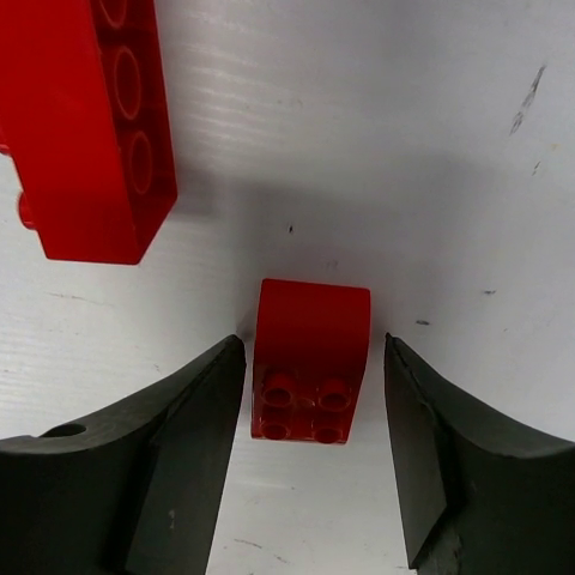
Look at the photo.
Q: For the small red lego at 310,347 and the long lego at 71,120, whose distance to the camera is larger?
A: The small red lego.
Q: Find the true width of the small red lego at 310,347.
A: Approximately 31 mm.
